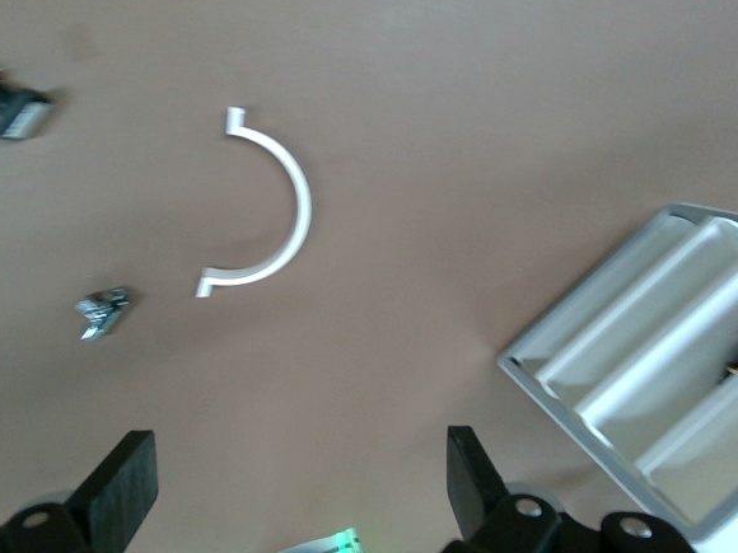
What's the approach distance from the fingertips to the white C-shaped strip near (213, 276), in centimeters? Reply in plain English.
Around 35.4 cm to go.
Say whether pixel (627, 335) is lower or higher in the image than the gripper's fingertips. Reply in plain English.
Pixel (627, 335) is higher in the image.
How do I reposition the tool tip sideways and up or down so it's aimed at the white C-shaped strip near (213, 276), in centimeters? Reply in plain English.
Move 11.8 cm to the left and 0.7 cm up to align with the white C-shaped strip near (213, 276).
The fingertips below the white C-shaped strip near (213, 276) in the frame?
Yes.
